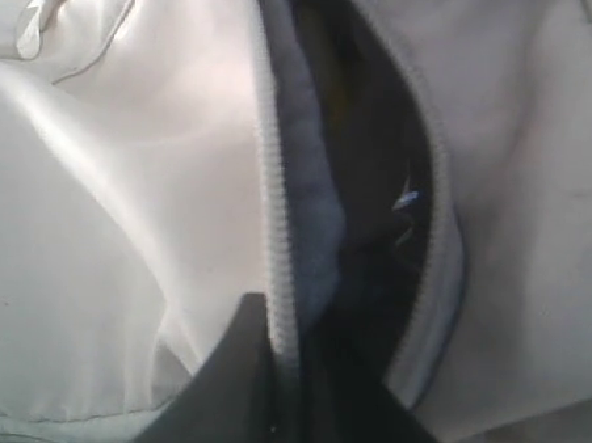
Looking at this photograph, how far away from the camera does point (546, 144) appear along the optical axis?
0.09 meters

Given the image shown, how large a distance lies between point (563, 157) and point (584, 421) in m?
0.05

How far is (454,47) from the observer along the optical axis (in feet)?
0.36

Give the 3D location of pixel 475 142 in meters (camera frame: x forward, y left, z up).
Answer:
(0.102, -0.028, 0.013)

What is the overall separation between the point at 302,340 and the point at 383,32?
56 mm

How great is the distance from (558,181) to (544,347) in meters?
0.03

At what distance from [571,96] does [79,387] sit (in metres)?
0.19

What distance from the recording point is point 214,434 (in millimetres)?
74

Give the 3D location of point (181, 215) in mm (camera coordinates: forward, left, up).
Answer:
(174, 31, 2)

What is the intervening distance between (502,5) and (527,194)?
0.04m

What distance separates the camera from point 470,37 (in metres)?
0.11

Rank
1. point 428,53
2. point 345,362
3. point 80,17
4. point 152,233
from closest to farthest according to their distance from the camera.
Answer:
1. point 345,362
2. point 428,53
3. point 152,233
4. point 80,17

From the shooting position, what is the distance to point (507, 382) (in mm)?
108

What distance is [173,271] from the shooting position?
16.8 centimetres

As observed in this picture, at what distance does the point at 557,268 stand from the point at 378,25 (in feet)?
0.17

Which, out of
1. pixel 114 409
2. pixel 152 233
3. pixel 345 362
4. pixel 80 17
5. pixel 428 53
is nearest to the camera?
pixel 345 362

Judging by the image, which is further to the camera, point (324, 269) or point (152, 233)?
point (152, 233)

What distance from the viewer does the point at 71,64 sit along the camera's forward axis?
0.33 m

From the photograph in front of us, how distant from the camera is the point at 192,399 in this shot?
3.25 inches

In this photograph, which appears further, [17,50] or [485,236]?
[17,50]

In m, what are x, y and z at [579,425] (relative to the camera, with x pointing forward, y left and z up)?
(0.111, -0.047, -0.034)

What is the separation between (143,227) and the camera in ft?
0.59
